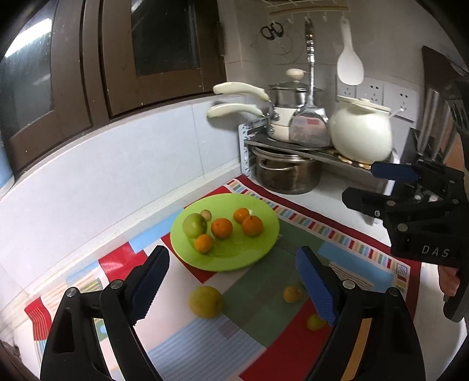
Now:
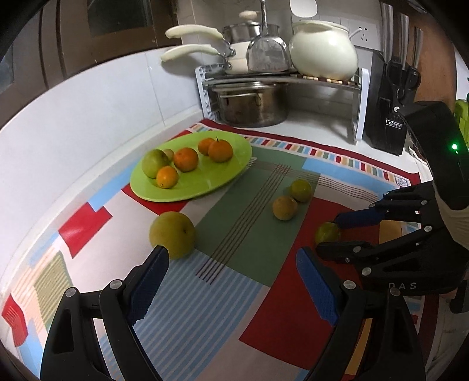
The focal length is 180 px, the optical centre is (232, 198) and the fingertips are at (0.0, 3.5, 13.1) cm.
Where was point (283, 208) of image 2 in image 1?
[290, 296]
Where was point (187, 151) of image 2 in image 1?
[224, 222]
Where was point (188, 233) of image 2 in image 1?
[219, 305]
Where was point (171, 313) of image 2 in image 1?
[197, 352]
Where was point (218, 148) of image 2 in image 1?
[251, 225]
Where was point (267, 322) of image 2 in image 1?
[259, 369]
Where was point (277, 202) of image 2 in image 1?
[287, 291]
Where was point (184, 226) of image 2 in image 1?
[216, 299]
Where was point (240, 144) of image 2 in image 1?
[270, 221]
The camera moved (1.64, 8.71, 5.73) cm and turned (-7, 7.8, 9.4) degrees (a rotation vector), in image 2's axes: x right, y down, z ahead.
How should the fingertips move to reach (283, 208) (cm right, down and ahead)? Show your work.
Same point in image 1: (290, 296)
Lens distortion: too large to triangulate
Estimated depth ≈ 18.8 cm
Right of the camera ≈ 5.5 cm
Down from the camera ≈ 1.0 cm
From the fingertips = (right, down, depth) − fingertips = (5.5, 1.0, 18.8) − (0.0, 3.5, 13.1) = (5.5, -2.5, 5.7) cm
Between the fingers? no
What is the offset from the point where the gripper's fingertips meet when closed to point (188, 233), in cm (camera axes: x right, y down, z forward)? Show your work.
Same point in image 1: (219, 305)
Lens distortion: too large to triangulate
Estimated depth ≈ 16.9 cm
Right of the camera ≈ -4.3 cm
Down from the camera ≈ 3.3 cm
From the fingertips = (right, down, depth) − fingertips = (-4.3, 3.3, 16.9) − (0.0, 3.5, 13.1) = (-4.3, -0.2, 3.8) cm
Between the fingers? no
